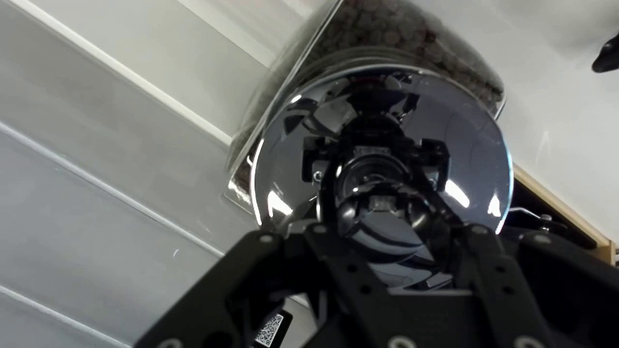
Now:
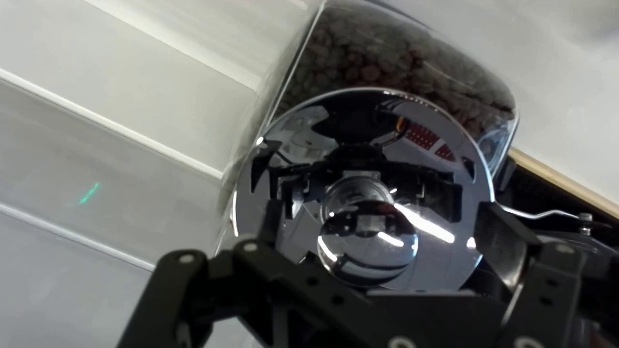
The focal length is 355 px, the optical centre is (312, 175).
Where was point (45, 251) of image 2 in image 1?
[47, 179]
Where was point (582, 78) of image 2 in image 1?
[558, 83]
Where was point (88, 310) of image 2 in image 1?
[82, 242]
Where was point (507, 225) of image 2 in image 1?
on the gripper
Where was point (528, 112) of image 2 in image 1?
[509, 112]
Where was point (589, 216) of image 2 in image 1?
[549, 217]
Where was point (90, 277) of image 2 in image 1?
[87, 211]
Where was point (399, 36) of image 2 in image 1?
[417, 13]
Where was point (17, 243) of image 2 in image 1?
[20, 168]
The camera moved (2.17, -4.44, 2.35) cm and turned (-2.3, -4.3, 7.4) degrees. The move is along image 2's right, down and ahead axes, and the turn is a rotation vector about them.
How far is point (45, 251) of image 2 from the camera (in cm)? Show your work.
Same point in image 1: (47, 179)
Lens distortion: small
Corrected for the turn = (47, 179) rotated by (2.3, 4.3, -7.4) degrees = (88, 196)
Disparity in y = 196 - 251 = -55 px
Pixels from centre = 196 - 175 = 21 px
Depth = (focal length * move down - pixels from centre * move ahead) / disparity = (355 * (-4.44) - 21 * 2.35) / (-55) = (-1576.2 - 49.35) / (-55) = -1625.55 / (-55) = 29.6 cm
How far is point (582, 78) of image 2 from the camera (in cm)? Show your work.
Same point in image 1: (558, 83)
Lens distortion: small
Corrected for the turn = (558, 83) rotated by (2.3, 4.3, -7.4) degrees = (587, 27)
Disparity in y = 27 - 78 = -51 px
Pixels from centre = 27 - 175 = -148 px
Depth = (focal length * move down - pixels from centre * move ahead) / disparity = (355 * (-4.44) - (-148) * 2.35) / (-51) = (-1576.2 - (-347.8)) / (-51) = -1228.4 / (-51) = 24.1 cm
